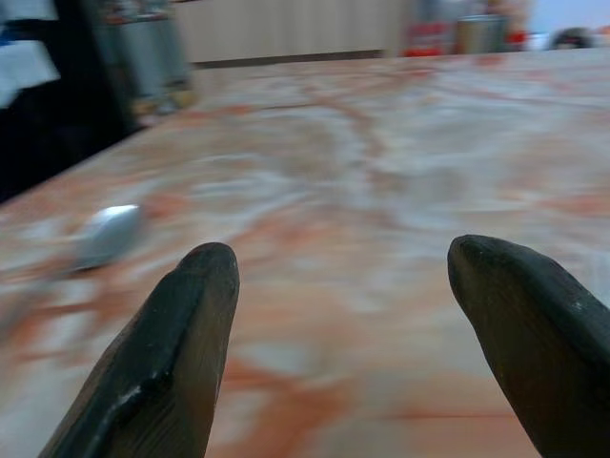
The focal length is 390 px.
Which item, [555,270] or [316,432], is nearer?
[555,270]

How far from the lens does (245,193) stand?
1.025 feet

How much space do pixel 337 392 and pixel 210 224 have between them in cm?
16.0

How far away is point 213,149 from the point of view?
16.10 inches

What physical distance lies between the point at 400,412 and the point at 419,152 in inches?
10.23

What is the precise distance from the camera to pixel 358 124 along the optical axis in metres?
0.434

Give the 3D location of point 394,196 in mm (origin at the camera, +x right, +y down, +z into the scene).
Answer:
(66, -21, 285)

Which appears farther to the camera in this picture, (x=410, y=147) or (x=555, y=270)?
(x=410, y=147)

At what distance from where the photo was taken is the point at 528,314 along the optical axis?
2.72 inches

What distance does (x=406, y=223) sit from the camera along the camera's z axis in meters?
0.252

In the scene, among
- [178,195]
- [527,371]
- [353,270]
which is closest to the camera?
[527,371]

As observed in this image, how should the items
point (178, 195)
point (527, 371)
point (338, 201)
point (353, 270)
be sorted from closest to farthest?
point (527, 371)
point (353, 270)
point (338, 201)
point (178, 195)

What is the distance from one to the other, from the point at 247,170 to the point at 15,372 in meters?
0.228

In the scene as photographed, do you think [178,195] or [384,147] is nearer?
[178,195]

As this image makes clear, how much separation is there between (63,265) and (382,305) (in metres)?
0.202

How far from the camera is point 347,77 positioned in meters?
0.666

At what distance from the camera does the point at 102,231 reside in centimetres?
24.8

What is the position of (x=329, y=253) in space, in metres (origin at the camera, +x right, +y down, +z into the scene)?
(0.014, 0.017, 0.232)

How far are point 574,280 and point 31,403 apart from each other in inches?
7.80

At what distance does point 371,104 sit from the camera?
0.500 m

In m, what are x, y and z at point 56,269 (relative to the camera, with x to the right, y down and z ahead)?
(-0.159, 0.029, 0.242)

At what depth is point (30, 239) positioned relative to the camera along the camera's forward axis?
0.914 ft

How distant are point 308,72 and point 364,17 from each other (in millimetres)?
259
